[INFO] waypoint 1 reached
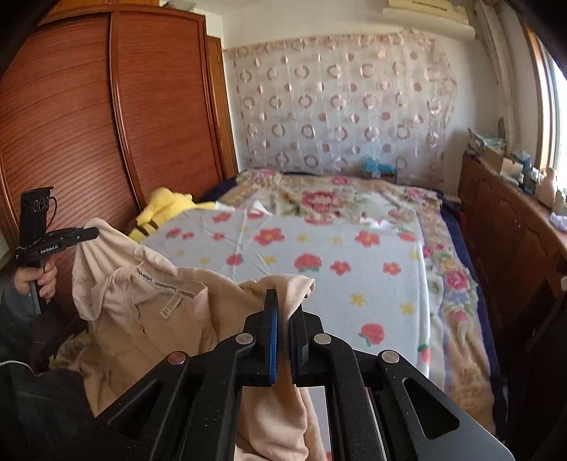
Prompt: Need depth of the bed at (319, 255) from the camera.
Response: 39 cm.

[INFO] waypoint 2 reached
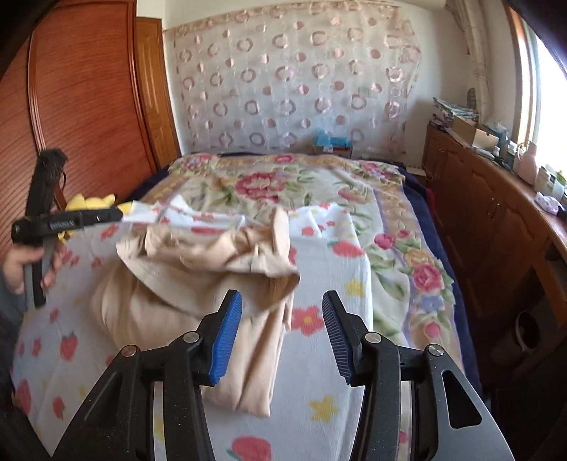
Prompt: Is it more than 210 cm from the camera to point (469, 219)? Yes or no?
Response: No.

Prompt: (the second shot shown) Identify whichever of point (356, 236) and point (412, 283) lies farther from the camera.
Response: Point (356, 236).

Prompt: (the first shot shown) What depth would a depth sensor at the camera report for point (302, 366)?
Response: 7 cm.

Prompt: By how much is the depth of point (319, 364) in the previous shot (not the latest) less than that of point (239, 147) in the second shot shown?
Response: 183 cm.

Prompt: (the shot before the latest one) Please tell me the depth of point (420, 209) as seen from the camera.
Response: 101 cm.

